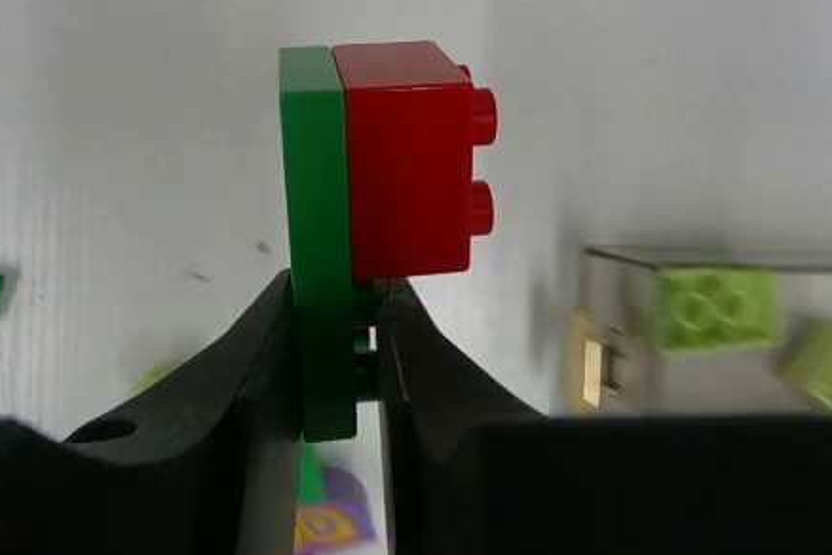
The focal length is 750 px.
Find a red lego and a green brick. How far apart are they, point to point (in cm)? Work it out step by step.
Red lego: at (418, 116), depth ≈ 11.0 cm
Green brick: at (310, 80), depth ≈ 11.4 cm
Gap across the image ≈ 1.7 cm
Depth gap = 11.4 - 11.0 = 0.4 cm
Total distance = √(gap across the image² + depth gap²) = √(1.7² + 0.4²) = 1.7 cm
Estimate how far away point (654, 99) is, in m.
0.306
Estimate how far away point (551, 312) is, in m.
0.304
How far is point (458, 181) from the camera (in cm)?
11.4
